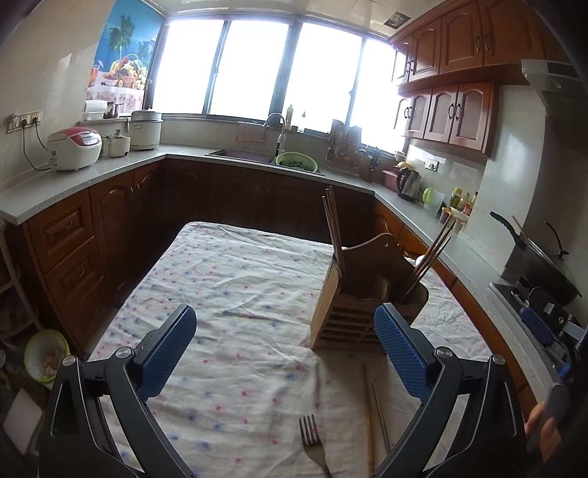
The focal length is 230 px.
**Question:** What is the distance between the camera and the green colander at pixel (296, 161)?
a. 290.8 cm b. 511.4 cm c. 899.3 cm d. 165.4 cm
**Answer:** d. 165.4 cm

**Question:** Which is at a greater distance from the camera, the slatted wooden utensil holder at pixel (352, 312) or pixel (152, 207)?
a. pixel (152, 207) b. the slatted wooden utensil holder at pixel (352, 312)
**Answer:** a. pixel (152, 207)

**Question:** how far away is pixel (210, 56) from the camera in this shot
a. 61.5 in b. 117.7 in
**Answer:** a. 61.5 in

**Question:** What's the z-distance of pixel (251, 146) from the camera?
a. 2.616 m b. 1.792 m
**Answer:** b. 1.792 m

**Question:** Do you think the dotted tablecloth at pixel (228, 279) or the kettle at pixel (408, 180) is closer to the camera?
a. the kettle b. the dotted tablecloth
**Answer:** b. the dotted tablecloth

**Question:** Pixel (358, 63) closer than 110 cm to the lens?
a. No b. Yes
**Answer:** a. No

